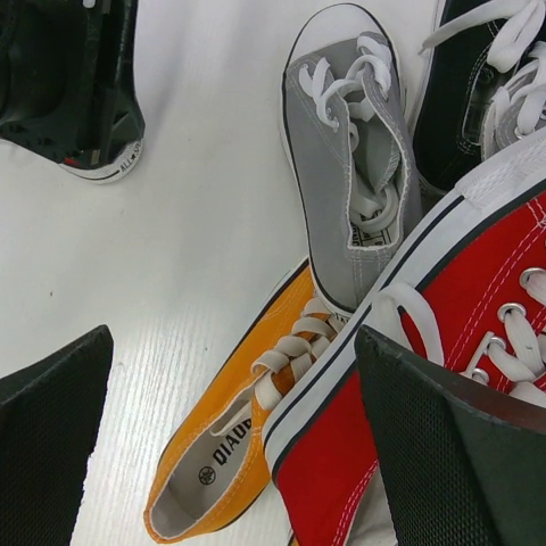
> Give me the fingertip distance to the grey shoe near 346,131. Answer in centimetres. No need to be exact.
15
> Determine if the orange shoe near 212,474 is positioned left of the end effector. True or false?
true
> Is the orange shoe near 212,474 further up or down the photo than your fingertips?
down
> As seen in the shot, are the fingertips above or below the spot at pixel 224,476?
above
